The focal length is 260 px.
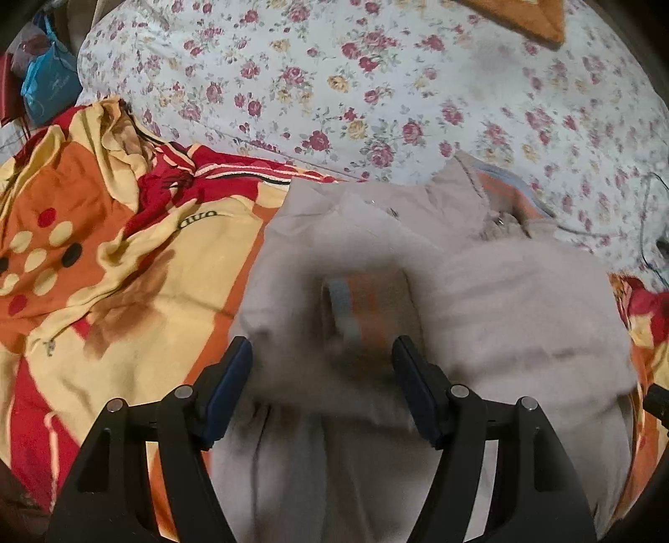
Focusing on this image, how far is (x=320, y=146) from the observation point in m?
0.277

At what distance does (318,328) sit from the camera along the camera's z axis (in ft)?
0.443

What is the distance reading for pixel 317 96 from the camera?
9.83 inches

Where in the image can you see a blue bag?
(49, 84)

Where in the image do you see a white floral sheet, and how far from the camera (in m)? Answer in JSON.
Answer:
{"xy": [376, 84], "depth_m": 0.233}

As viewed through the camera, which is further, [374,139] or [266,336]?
[374,139]

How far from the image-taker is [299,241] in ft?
0.567

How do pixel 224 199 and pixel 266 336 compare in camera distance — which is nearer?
pixel 266 336

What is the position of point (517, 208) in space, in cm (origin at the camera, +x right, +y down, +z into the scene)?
(24.1, -8.0, 24.3)

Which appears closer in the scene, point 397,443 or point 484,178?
point 397,443

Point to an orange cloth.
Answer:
(531, 20)

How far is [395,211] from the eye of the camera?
0.746 feet

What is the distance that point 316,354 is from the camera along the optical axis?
12.7 cm

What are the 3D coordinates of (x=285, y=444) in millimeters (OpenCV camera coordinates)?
(-18, 85, 105)

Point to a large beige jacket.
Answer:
[522, 301]

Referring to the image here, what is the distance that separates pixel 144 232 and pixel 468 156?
37.3 cm

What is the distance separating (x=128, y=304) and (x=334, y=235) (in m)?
0.167

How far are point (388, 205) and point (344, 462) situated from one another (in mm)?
209

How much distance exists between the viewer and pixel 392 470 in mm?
99

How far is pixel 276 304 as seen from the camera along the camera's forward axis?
0.142 m

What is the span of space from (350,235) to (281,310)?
7.2 centimetres
